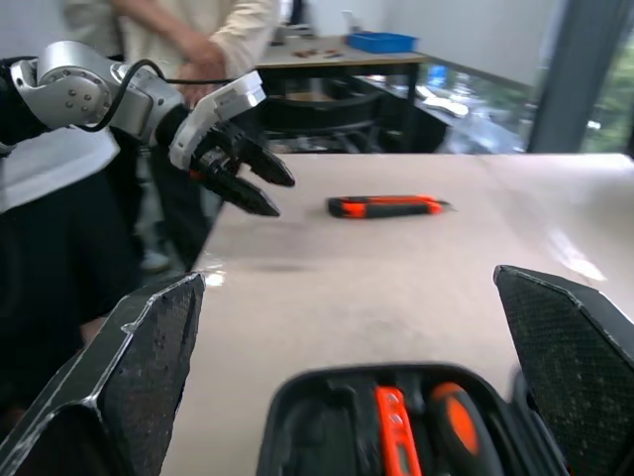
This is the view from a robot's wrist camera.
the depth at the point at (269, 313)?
About 33.2 centimeters from the camera.
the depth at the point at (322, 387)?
About 24.5 centimeters from the camera.
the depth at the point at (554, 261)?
About 39.0 centimeters from the camera.
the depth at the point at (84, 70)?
About 33.0 centimeters from the camera.
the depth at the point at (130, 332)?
About 6.5 centimeters from the camera.
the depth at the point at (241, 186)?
About 36.9 centimeters from the camera.
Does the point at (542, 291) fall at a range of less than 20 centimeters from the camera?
Yes
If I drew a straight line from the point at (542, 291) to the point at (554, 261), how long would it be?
36.6 centimeters
